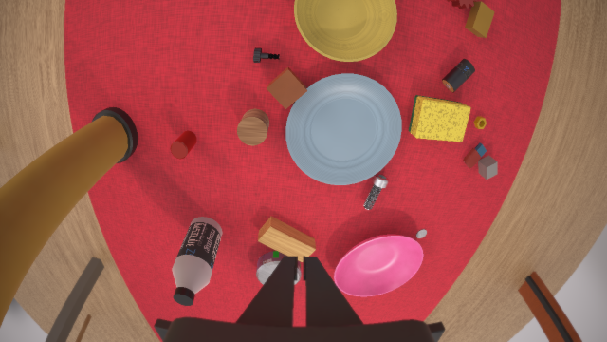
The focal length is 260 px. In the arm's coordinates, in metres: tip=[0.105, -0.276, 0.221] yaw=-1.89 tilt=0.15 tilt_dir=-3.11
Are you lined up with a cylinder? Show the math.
Cylinder: pixel (253, 127)
Going straight down, the gripper lands at: (293, 135)
Offset right in the picture: about -0.050 m
Offset up in the picture: about 0.019 m
Picture right, in the arm's axes = (cos(yaw), sin(yaw)) = (cos(-1.89), sin(-1.89)) = (-0.314, -0.949)
Picture up, in the arm's axes = (-sin(yaw), cos(yaw)) = (0.949, -0.314)
Move = offset right * picture right + offset up * picture up = -0.050 * (-0.314, -0.949) + 0.019 * (0.949, -0.314) = (0.034, 0.041) m
New position = tip + move = (0.105, -0.276) + (0.034, 0.041) = (0.139, -0.235) m
Distance to move = sqrt(0.034^2 + 0.041^2) = 0.053 m
Lined up (within 0.02 m)? 0.053 >= 0.02, so no
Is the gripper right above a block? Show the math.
Block: pixel (286, 87)
Going straight down, the gripper lands at: (293, 135)
Offset right in the picture: about -0.008 m
Offset up in the picture: about 0.068 m
Picture right, in the arm's axes = (cos(yaw), sin(yaw)) = (cos(-1.89), sin(-1.89)) = (-0.314, -0.949)
Picture up, in the arm's axes = (-sin(yaw), cos(yaw)) = (0.949, -0.314)
Move = offset right * picture right + offset up * picture up = -0.008 * (-0.314, -0.949) + 0.068 * (0.949, -0.314) = (0.067, -0.014) m
New position = tip + move = (0.105, -0.276) + (0.067, -0.014) = (0.172, -0.290) m
Distance to move = sqrt(0.067^2 + (-0.014)^2) = 0.068 m
Lined up (within 0.02 m)? 0.068 >= 0.02, so no
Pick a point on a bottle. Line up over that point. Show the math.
Bottle: pixel (195, 259)
Going straight down, the gripper lands at: (293, 135)
Offset right in the picture: about -0.145 m
Offset up in the picture: about -0.154 m
Picture right, in the arm's axes = (cos(yaw), sin(yaw)) = (cos(-1.89), sin(-1.89)) = (-0.314, -0.949)
Picture up, in the arm's axes = (-sin(yaw), cos(yaw)) = (0.949, -0.314)
Move = offset right * picture right + offset up * picture up = -0.145 * (-0.314, -0.949) + (-0.154) * (0.949, -0.314) = (-0.101, 0.186) m
New position = tip + move = (0.105, -0.276) + (-0.101, 0.186) = (0.004, -0.090) m
Distance to move = sqrt((-0.101)^2 + 0.186^2) = 0.212 m
Lined up before moving (within 0.02 m)? 0.212 >= 0.02, so no
